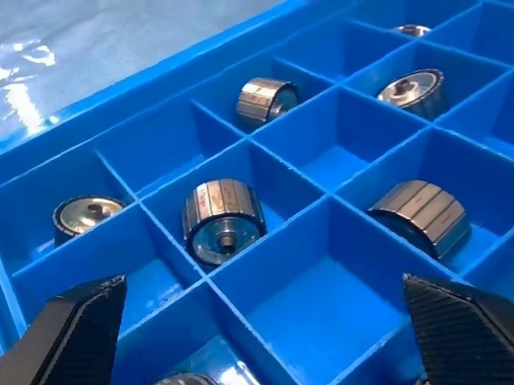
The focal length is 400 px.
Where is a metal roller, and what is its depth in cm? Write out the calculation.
Position in the image: (418, 210)
Edge pixels: (390, 191), (461, 239)
Size in pixels = sqrt((461 - 390)**2 + (239 - 191)**2) = 86 px
True size ~ 3.0 cm
Depth = focal length * true size / size in pixels = 400 * 3.0 / 86 = 14.0 cm
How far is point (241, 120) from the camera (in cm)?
20.9
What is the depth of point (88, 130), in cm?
18.2
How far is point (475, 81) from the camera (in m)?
0.19
